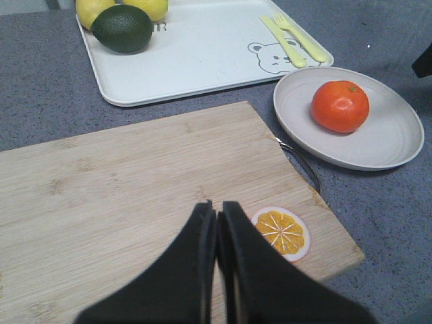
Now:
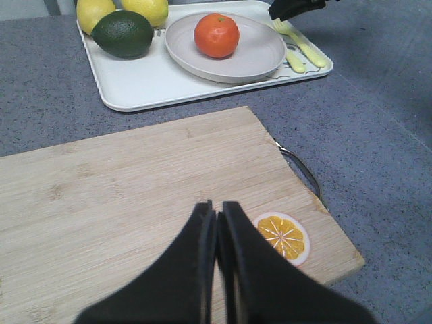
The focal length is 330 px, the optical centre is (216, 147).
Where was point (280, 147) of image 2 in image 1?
[280, 142]
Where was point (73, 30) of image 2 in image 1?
[73, 24]
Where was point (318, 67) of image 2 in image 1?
[319, 62]
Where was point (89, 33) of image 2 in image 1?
[88, 27]
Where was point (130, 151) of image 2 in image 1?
[130, 146]
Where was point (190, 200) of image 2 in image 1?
[190, 195]
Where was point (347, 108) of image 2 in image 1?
hidden
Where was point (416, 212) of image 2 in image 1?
[416, 207]
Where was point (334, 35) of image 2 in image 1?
[335, 30]
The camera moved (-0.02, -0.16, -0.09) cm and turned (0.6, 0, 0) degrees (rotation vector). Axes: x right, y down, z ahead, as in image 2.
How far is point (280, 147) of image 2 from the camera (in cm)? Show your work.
Match in image 1: (280, 142)
Lens distortion: small
Corrected for the turn = (280, 142) rotated by (-0.6, 0, 0) degrees = (280, 145)
Parallax in y = 145 - 147 = -2 px, too small to triangulate
Estimated depth ≈ 41.5 cm
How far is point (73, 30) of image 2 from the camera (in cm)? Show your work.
Match in image 1: (73, 24)
Lens distortion: small
Corrected for the turn = (73, 24) rotated by (-0.6, 0, 0) degrees = (74, 28)
Parallax in y = 28 - 30 = -2 px, too small to triangulate
Estimated depth ≈ 55.5 cm
